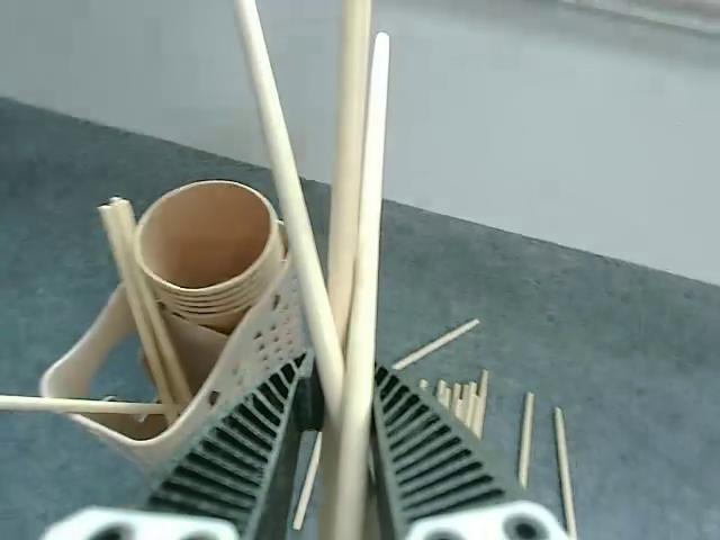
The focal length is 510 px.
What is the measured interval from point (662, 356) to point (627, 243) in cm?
11.7

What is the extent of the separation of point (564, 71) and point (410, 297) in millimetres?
237

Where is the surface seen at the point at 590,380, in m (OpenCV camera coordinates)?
(0.189, 0.096, 0.444)

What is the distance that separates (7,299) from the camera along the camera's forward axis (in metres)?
0.483

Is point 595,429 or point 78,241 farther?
point 78,241

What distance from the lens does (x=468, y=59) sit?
16.72 inches

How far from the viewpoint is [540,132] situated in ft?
1.490

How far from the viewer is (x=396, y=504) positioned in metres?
0.082

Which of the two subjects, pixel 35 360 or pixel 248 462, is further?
pixel 35 360

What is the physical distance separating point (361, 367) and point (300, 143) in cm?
46.7

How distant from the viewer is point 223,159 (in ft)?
2.042

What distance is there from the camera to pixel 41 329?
1.522 feet

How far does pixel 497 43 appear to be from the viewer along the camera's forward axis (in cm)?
40.7

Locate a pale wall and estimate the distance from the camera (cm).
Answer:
[539,125], 45.0 cm

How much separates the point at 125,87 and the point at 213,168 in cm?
12.7

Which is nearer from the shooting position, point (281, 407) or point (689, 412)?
point (281, 407)

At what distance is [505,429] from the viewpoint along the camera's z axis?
41.4 centimetres

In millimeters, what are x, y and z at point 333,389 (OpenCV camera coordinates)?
(-9, 27, 114)
